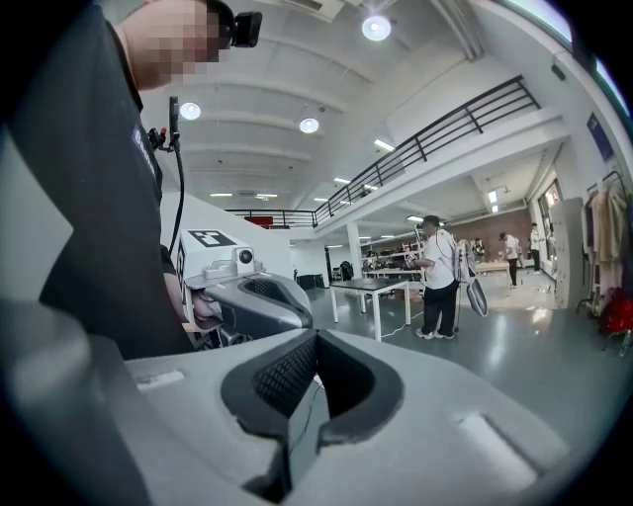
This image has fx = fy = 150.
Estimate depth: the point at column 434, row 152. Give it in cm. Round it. Approx. 190 centimetres
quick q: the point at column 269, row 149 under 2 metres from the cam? No
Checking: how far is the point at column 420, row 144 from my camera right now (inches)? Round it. Approx. 81 inches
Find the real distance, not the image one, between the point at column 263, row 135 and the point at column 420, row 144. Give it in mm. Approx. 4161 millimetres
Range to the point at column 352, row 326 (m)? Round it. Approx. 2.07 metres
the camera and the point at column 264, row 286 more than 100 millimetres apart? Yes
